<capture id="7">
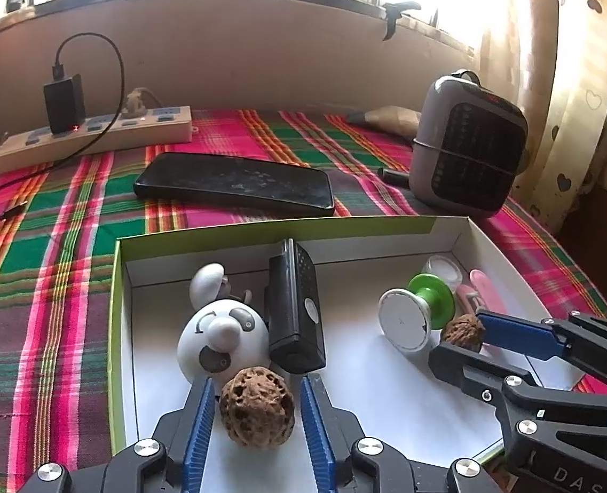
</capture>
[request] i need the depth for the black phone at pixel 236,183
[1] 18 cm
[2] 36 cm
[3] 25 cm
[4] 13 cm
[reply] [3] 25 cm
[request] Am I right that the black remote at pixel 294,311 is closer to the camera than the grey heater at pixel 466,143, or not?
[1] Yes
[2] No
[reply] [1] Yes
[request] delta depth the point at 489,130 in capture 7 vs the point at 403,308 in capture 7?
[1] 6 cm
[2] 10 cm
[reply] [2] 10 cm
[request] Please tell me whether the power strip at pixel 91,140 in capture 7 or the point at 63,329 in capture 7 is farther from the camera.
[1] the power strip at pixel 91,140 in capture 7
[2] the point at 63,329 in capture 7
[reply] [1] the power strip at pixel 91,140 in capture 7
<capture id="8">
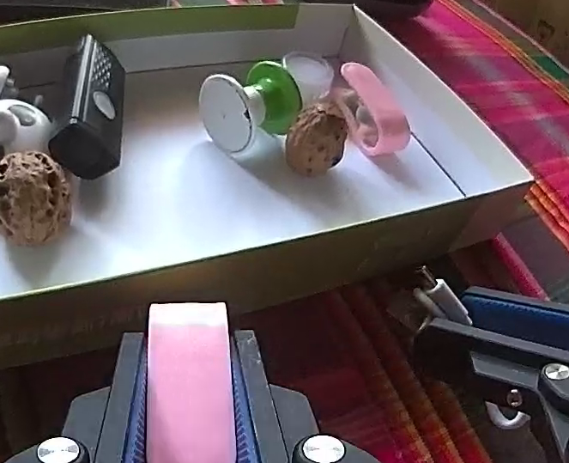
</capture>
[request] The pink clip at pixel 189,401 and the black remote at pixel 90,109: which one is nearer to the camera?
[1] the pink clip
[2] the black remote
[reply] [1] the pink clip
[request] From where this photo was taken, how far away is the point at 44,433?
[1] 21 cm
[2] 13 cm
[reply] [2] 13 cm
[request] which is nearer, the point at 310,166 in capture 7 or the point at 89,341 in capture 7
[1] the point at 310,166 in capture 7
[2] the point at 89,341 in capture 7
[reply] [2] the point at 89,341 in capture 7
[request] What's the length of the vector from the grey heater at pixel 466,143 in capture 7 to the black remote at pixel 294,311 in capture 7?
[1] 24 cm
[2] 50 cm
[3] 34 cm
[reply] [1] 24 cm
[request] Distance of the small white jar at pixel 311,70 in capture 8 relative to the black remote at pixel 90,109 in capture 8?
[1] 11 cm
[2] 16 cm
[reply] [1] 11 cm
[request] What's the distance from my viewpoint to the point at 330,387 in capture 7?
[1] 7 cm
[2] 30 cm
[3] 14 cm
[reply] [3] 14 cm
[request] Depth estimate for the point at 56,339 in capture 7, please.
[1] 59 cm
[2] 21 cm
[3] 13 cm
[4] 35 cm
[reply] [3] 13 cm
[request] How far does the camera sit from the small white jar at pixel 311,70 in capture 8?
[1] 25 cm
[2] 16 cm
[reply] [1] 25 cm
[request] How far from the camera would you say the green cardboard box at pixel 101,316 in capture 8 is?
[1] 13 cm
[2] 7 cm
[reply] [1] 13 cm
